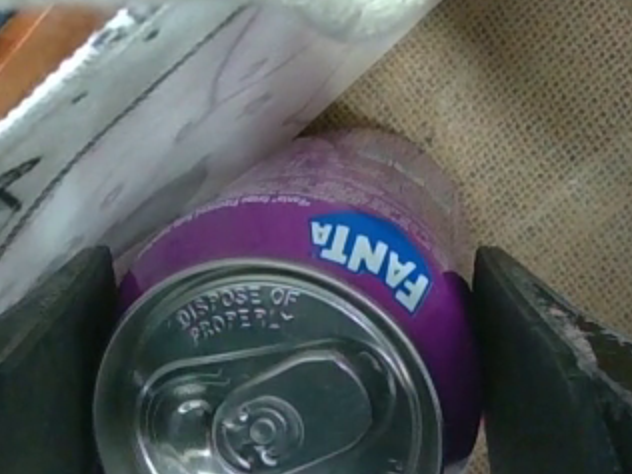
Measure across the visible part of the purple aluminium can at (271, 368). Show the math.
True size: about 5.7 cm
Endpoints: (97, 388), (473, 346)
Size in the image = sqrt((473 - 97)^2 + (388 - 346)^2) = 378 px
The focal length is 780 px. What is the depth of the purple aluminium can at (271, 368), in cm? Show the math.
Depth = focal length * true size / size in the image = 780 * 5.7 / 378 = 11.8 cm
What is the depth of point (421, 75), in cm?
21.2
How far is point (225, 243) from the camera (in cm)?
11.7
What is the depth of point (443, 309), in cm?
11.7
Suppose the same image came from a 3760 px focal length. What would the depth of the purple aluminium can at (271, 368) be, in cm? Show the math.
Depth = focal length * true size / size in the image = 3760 * 5.7 / 378 = 56.7 cm
